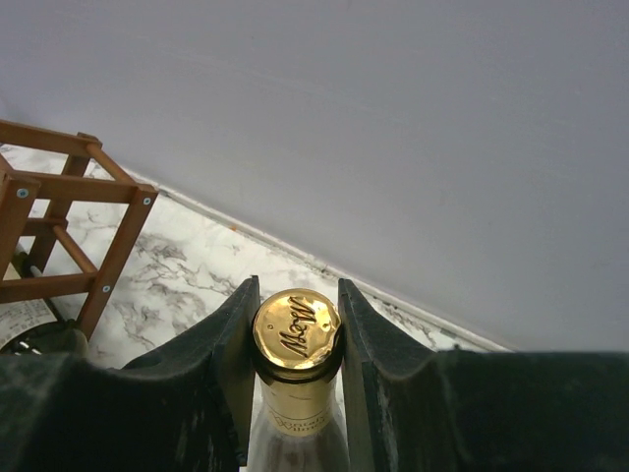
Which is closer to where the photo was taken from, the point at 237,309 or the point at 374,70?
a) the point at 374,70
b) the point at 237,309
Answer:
b) the point at 237,309
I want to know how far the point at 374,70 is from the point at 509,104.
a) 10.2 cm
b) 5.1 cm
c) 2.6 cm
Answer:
a) 10.2 cm
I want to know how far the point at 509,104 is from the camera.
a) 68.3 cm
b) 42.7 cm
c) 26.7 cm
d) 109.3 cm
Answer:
c) 26.7 cm
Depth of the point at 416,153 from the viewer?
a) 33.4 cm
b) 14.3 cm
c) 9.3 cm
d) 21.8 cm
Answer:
a) 33.4 cm
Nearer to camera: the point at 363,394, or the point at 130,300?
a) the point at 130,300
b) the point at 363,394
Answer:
b) the point at 363,394
